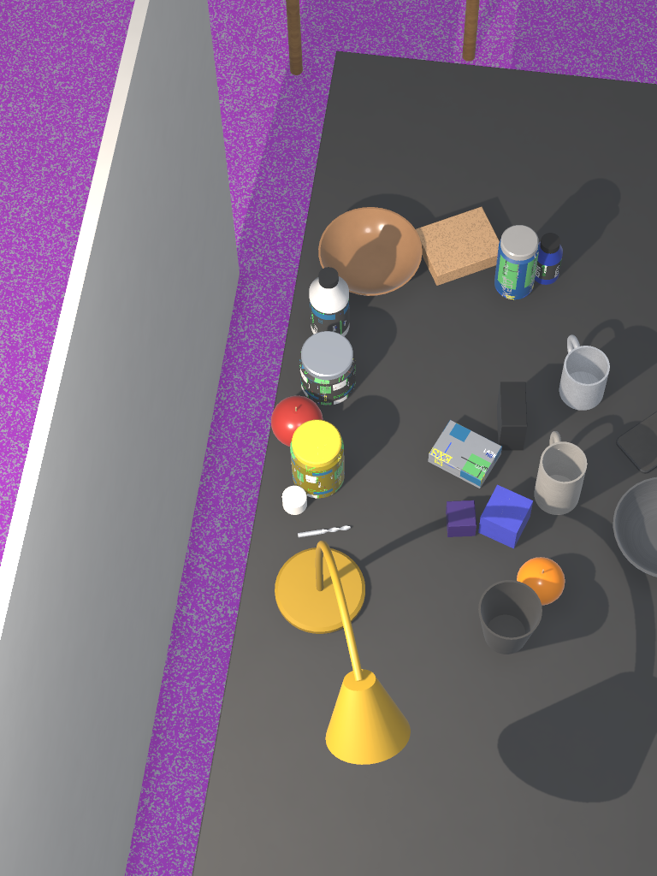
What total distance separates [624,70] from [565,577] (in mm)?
1721

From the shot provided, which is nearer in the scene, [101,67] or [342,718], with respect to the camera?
[342,718]

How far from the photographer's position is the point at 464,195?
2.996 metres

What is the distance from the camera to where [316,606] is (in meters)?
2.670

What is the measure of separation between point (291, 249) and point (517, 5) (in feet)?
2.646

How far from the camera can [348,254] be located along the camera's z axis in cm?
294.6

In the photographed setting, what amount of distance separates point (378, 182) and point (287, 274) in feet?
2.826

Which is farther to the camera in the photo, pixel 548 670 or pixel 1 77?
pixel 1 77

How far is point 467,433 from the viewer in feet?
9.105

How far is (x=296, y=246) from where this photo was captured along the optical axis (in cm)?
388.1

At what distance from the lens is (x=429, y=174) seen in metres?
3.015

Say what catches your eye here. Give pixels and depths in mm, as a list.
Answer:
- block [461, 518]: 2701 mm

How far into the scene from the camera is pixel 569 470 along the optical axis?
2.742 meters

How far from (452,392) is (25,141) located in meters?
1.553

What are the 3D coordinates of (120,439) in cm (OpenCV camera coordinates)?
(-31.1, 0.2, 277.9)

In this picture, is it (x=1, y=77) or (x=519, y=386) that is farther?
(x=1, y=77)

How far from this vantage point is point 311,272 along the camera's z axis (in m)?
2.937

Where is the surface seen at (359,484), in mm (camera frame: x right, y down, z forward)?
(47, 70, 2773)
